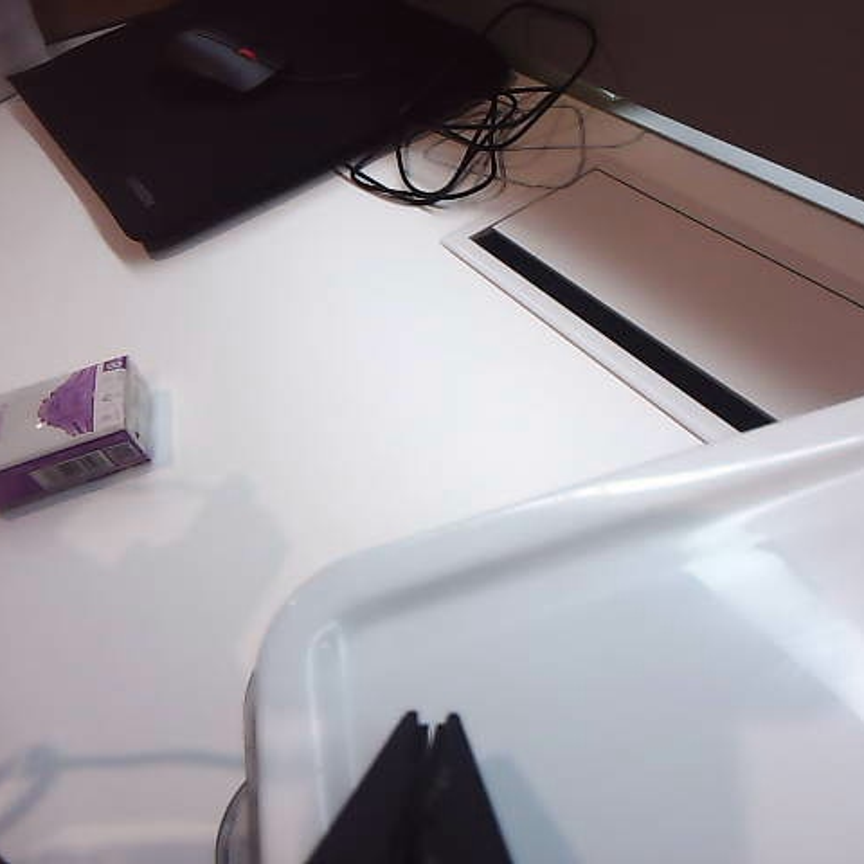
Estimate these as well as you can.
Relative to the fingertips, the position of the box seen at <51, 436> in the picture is higher.
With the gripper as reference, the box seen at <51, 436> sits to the left.
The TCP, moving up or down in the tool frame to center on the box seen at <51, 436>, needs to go 10.6 cm down.
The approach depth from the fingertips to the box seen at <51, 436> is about 23.4 cm.
